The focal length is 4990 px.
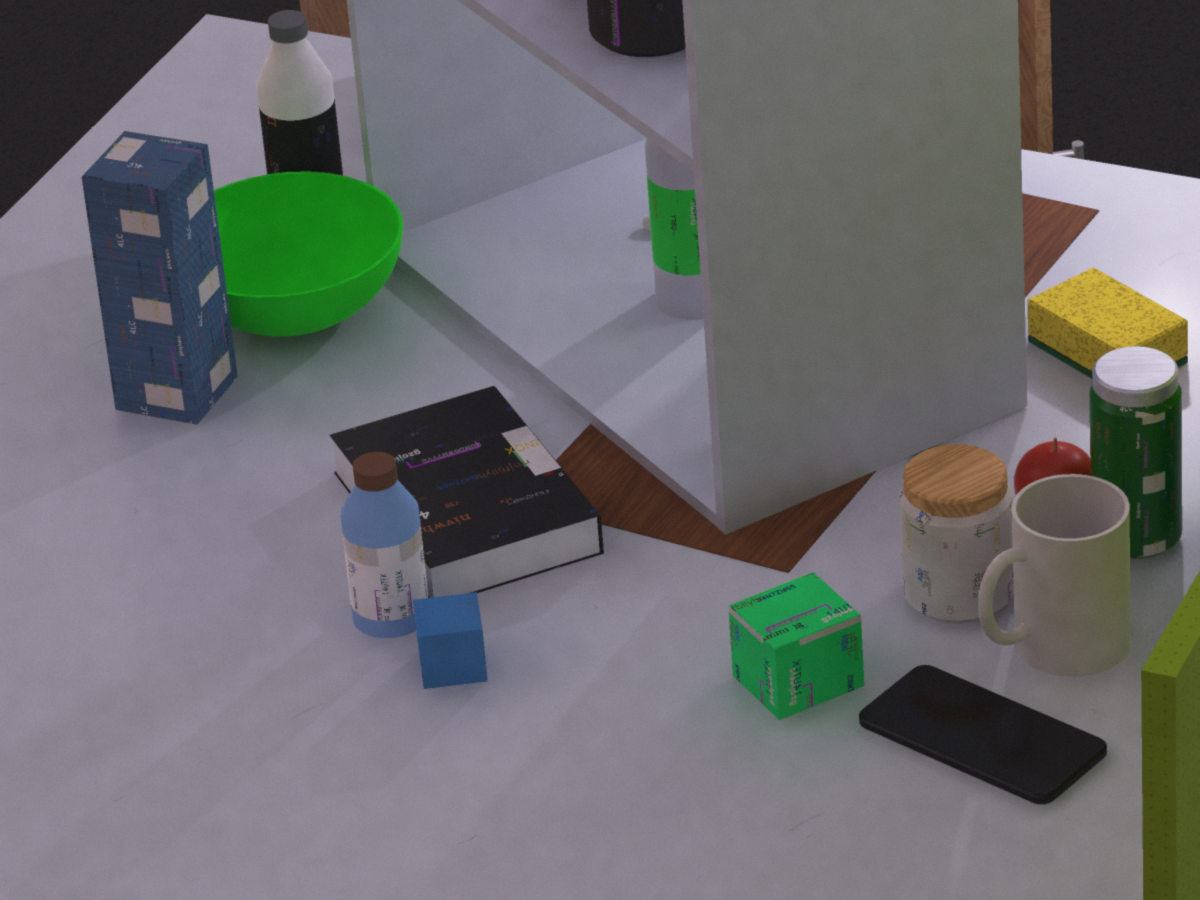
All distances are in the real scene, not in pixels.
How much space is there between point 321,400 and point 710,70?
20.85 inches

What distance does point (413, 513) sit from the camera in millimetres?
3463

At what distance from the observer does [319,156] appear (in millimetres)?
3919

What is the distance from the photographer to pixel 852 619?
338.0 centimetres

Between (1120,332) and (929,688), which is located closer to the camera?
(929,688)

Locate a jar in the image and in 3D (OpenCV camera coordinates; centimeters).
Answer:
(954, 530), at (24.3, 5.5, 341.9)

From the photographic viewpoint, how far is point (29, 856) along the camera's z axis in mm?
3322

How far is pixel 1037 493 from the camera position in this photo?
11.185 feet

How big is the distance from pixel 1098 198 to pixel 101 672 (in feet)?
3.049

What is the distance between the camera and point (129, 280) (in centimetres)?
369.0

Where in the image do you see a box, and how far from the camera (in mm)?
(796, 645), 3364 mm

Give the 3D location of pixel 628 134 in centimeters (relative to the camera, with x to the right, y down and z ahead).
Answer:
(2.3, -25.4, 401.3)

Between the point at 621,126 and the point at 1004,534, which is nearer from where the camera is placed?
the point at 1004,534

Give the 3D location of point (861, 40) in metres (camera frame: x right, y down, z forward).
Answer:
(0.180, -0.282, 3.433)

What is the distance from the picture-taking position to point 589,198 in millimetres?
3954

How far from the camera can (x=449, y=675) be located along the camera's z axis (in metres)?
3.443

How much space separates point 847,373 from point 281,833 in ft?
1.820

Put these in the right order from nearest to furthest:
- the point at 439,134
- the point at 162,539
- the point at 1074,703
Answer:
1. the point at 1074,703
2. the point at 162,539
3. the point at 439,134

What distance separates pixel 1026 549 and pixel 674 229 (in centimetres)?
50.5
